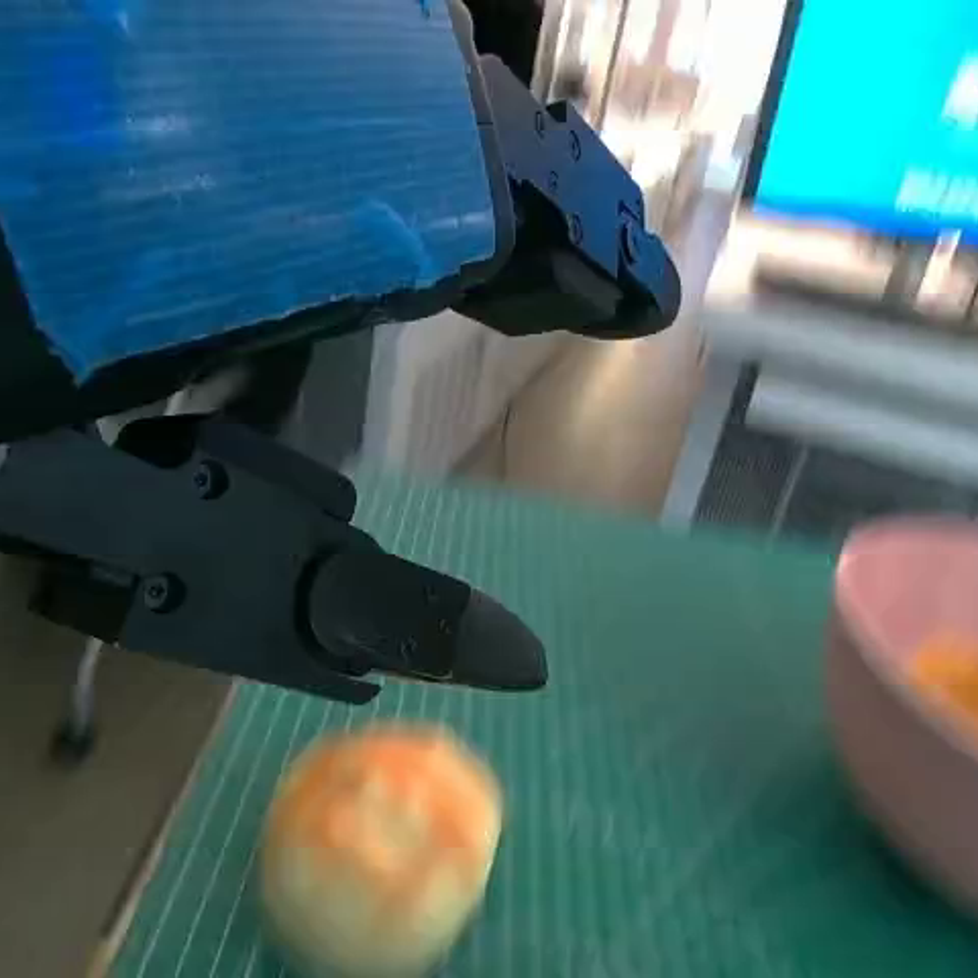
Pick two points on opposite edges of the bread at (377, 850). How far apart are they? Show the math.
Actual size ≈ 6.8 cm
Edges: (261, 850), (494, 850)
Size in pixels = 494 - 261 = 233 px
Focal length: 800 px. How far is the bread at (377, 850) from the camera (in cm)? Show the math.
Distance from the camera = focal length · actual size / size in pixels = 800 · 6.8 / 233 = 23.3 cm
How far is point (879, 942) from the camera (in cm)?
28.2
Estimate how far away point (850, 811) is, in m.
0.337
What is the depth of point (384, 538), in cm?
44.9
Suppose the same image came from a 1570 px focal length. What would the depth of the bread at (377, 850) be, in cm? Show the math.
Distance from the camera = focal length · actual size / size in pixels = 1570 · 6.8 / 233 = 45.8 cm
